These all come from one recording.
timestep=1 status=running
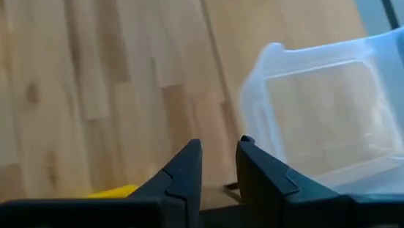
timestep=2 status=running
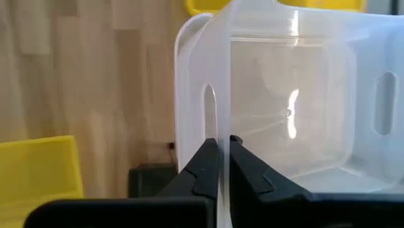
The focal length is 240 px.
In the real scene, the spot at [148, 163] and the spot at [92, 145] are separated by 9 centimetres, point to point.
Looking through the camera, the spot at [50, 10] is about 31 centimetres away.
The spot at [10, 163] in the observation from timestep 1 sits 34 centimetres from the camera.
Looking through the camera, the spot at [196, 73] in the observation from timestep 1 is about 41 centimetres away.
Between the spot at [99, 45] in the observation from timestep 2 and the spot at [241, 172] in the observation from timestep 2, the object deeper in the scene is the spot at [99, 45] in the observation from timestep 2.
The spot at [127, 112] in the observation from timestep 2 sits 36 centimetres from the camera.
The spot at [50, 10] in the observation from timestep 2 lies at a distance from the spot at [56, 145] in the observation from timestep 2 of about 19 centimetres.
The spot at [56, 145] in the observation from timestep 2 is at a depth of 34 centimetres.
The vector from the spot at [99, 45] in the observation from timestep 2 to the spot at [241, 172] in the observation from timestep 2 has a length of 33 centimetres.
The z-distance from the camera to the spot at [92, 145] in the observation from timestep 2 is 36 centimetres.
